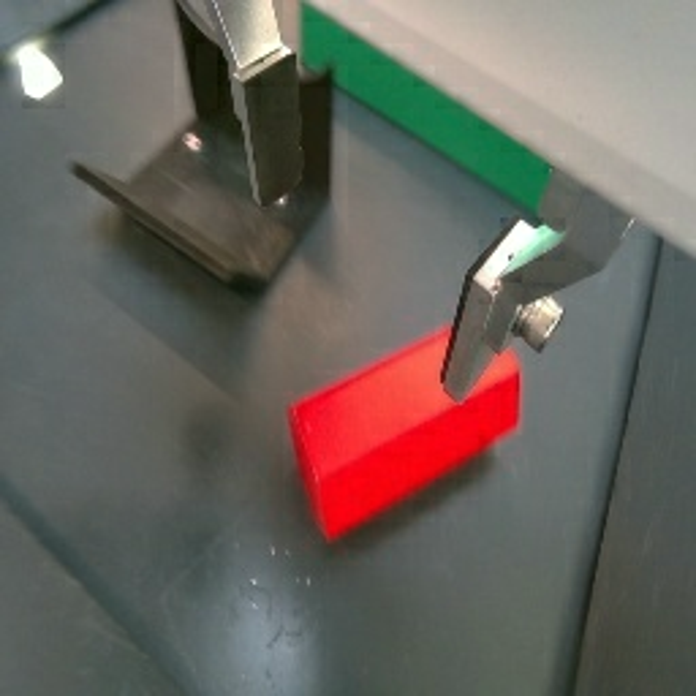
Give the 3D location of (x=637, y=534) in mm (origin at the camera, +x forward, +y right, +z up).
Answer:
(188, 133, -63)

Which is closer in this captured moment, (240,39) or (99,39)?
(240,39)

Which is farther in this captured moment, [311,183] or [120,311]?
[311,183]

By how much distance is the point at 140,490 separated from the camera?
8.11 inches

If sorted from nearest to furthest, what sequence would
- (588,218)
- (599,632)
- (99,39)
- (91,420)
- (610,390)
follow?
(588,218)
(599,632)
(91,420)
(610,390)
(99,39)

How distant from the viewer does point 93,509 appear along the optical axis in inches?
7.93

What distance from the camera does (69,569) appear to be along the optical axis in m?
0.190

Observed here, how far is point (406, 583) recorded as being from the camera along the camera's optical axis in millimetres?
193

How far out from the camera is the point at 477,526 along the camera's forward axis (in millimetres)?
205

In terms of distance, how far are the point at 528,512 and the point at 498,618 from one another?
1.68 inches

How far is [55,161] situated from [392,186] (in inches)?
9.60

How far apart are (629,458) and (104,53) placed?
0.447 meters

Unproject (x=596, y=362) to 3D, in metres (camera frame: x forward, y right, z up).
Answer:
(0.249, 0.152, -0.007)

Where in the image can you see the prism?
(403, 444)

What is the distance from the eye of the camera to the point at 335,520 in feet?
0.568

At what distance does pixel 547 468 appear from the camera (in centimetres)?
21.9

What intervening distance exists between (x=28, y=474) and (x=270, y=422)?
0.119 meters

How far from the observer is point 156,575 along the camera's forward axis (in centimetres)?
19.0
